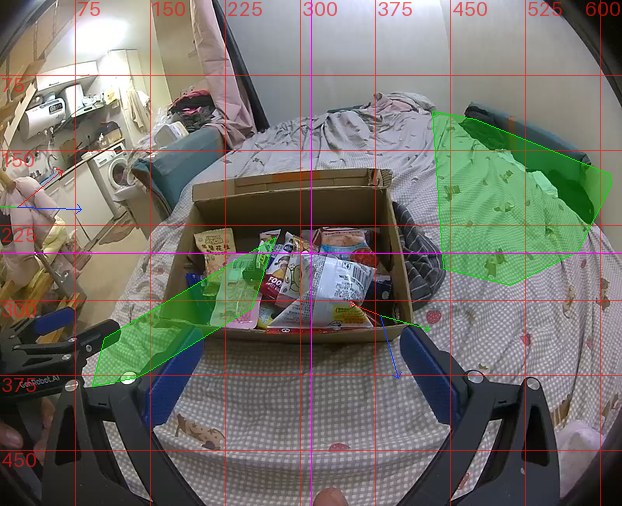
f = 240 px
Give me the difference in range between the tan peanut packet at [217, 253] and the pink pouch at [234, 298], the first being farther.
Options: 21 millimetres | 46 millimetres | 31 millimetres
46 millimetres

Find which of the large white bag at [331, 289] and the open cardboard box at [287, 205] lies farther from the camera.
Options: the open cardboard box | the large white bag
the open cardboard box

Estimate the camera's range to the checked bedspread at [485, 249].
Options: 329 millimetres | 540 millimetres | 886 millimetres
329 millimetres

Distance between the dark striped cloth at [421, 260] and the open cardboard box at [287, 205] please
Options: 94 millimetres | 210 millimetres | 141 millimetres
210 millimetres

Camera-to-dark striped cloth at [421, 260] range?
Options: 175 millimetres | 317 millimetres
317 millimetres

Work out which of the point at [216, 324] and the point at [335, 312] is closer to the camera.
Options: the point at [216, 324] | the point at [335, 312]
the point at [335, 312]

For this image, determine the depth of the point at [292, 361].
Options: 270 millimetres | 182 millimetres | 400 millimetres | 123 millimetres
270 millimetres

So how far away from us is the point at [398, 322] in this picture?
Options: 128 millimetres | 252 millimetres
252 millimetres

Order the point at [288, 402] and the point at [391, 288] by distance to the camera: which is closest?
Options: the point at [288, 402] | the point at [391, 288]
the point at [288, 402]

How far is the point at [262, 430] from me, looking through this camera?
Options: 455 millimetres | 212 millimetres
212 millimetres

